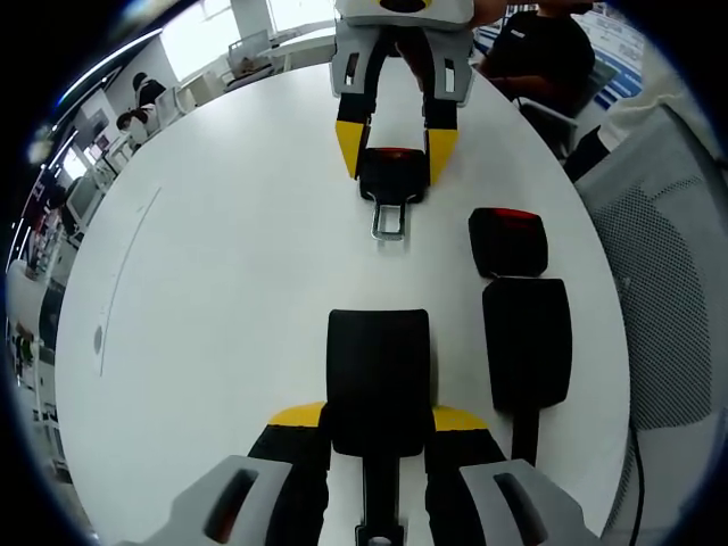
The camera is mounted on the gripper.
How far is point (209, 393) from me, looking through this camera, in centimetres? 13.2 cm
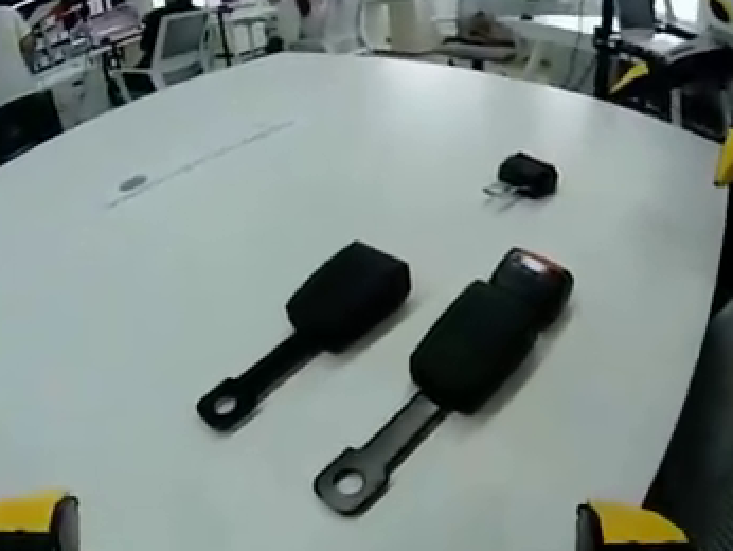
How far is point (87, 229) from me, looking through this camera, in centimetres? 41.1 cm
